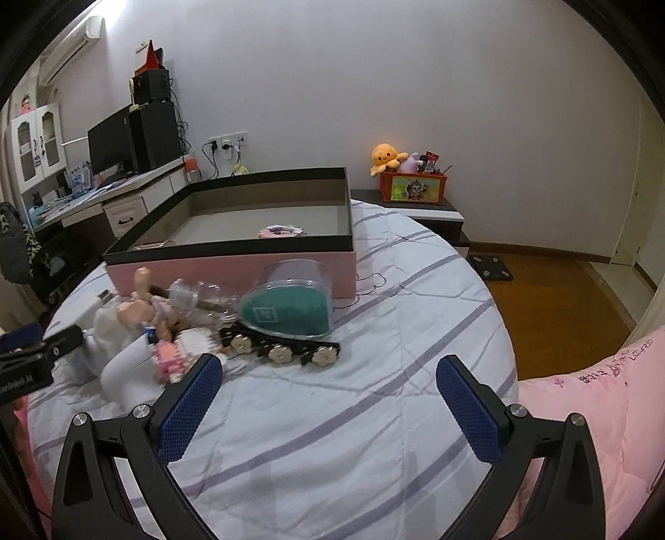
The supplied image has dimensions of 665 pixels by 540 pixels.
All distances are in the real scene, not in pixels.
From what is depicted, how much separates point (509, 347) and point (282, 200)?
363 mm

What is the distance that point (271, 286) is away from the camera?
16.5 centimetres

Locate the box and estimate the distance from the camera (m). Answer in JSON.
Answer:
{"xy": [232, 265], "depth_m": 0.202}

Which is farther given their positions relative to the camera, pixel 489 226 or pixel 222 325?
pixel 489 226

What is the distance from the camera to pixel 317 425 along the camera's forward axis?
5.17 inches

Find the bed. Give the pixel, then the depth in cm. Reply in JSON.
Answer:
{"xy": [373, 415], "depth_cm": 13.5}

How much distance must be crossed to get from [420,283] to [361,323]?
7.5 centimetres

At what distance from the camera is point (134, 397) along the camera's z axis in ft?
0.36

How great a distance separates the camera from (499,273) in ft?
4.37

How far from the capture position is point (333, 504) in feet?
0.30

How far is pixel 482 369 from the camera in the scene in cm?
14.9

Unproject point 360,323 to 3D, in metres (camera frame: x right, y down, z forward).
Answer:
(0.026, 0.030, 0.193)

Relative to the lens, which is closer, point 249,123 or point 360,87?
point 360,87

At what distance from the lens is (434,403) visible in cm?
13.5

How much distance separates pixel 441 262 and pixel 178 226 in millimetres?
382

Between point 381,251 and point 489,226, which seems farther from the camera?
point 489,226

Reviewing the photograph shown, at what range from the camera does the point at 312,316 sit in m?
0.17

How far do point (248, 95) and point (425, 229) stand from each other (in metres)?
1.30

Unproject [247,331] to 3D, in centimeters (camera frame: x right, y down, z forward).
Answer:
(-5.8, 3.5, 18.0)
